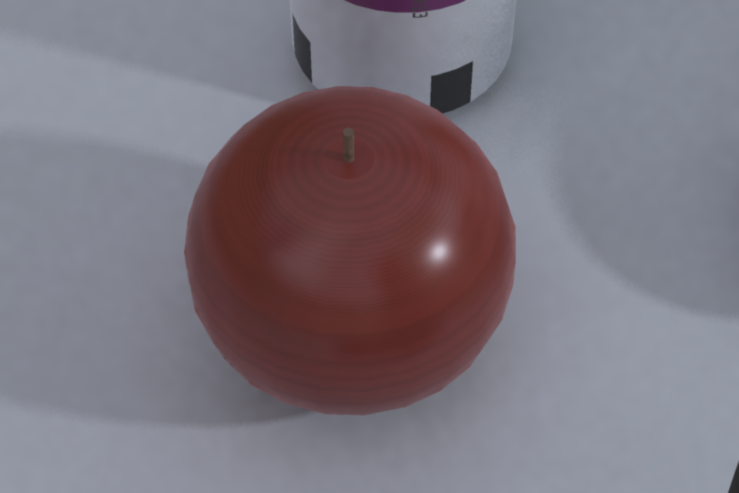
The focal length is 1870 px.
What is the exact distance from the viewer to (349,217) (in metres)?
0.438

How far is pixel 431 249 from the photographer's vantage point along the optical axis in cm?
44.1

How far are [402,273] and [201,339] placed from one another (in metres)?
0.090

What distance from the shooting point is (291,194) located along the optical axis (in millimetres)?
442

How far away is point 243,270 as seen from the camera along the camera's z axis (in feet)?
1.459

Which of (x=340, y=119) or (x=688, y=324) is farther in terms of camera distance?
(x=688, y=324)

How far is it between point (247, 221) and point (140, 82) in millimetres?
129

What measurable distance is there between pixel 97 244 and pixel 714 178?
0.177 m

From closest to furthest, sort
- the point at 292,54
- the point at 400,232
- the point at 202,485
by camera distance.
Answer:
the point at 400,232 < the point at 202,485 < the point at 292,54

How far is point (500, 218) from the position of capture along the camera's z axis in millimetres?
460

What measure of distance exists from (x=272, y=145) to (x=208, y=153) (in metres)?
0.095

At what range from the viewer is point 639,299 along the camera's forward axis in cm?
51.5

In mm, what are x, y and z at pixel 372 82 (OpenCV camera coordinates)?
(1, -47, 532)

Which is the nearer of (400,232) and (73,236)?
(400,232)

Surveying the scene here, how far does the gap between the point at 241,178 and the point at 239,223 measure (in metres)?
0.012

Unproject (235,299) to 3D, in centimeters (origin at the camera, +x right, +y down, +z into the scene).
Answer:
(-3.2, 1.3, 44.8)

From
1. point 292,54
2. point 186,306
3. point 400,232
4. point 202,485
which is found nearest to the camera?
point 400,232

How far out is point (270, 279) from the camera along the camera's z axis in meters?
0.441

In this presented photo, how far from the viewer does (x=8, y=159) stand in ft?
1.782

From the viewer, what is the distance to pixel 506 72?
0.561 metres

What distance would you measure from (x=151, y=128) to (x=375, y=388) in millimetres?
136

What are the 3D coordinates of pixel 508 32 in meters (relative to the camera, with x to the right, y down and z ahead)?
(0.040, -0.062, 0.543)

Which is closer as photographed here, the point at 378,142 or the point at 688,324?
the point at 378,142
